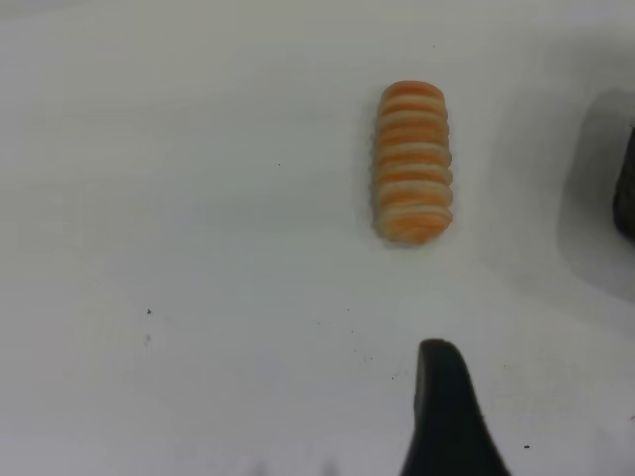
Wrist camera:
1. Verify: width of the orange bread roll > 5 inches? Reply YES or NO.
NO
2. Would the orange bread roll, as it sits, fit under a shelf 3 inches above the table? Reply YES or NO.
YES
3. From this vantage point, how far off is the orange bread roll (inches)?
18.8 inches
